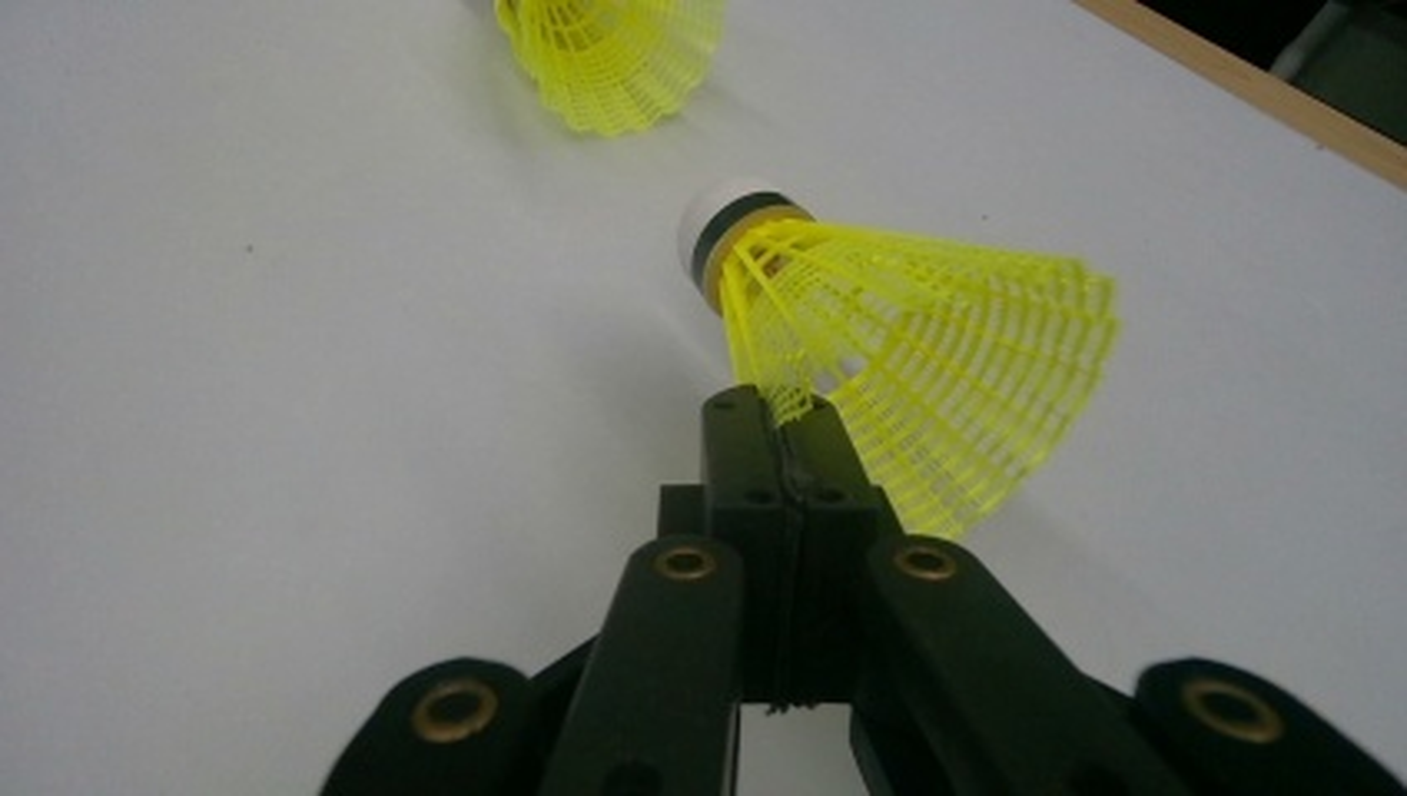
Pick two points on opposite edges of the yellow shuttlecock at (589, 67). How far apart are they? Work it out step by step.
Physical size ≈ 5.9 cm
Endpoints: (525, 67), (708, 67)
Size in pixels = 708 - 525 = 183 px
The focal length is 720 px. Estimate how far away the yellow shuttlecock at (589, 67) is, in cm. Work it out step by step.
Distance from the camera = focal length × physical size / size in pixels = 720 × 5.9 / 183 = 23.2 cm
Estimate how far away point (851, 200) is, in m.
0.23
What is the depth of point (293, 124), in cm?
20.7
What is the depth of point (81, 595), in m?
0.13
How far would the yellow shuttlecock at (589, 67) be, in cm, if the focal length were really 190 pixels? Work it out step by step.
Distance from the camera = focal length × physical size / size in pixels = 190 × 5.9 / 183 = 6.1 cm
